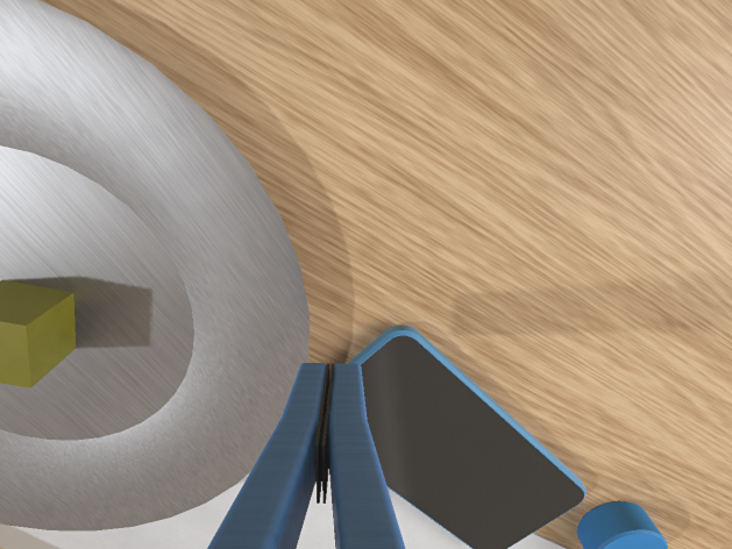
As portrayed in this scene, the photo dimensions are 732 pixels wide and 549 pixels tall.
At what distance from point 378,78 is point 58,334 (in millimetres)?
172

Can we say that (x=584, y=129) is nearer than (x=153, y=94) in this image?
No

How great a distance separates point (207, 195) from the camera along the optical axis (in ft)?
0.535

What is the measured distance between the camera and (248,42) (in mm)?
155

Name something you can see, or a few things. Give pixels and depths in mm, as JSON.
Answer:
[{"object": "cylinder", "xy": [619, 529], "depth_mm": 238}, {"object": "phone", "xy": [457, 447], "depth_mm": 221}, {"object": "cube", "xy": [30, 332], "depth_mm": 162}, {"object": "plate", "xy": [140, 279], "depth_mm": 184}]

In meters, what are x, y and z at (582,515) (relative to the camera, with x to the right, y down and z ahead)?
(0.133, 0.149, 0.258)

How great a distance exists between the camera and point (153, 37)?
153mm

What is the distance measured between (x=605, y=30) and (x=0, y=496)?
1.167ft

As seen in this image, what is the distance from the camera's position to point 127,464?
21.8 cm

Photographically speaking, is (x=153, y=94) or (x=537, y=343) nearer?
(x=153, y=94)

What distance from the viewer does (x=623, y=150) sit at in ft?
0.570

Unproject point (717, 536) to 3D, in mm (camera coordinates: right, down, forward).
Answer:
(226, 169, 269)

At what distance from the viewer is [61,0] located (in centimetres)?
14.8

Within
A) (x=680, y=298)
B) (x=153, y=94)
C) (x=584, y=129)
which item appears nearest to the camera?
(x=153, y=94)

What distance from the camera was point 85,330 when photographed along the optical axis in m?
0.193

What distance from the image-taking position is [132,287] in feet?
0.609

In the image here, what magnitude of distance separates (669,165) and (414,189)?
0.108m

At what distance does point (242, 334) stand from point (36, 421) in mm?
123
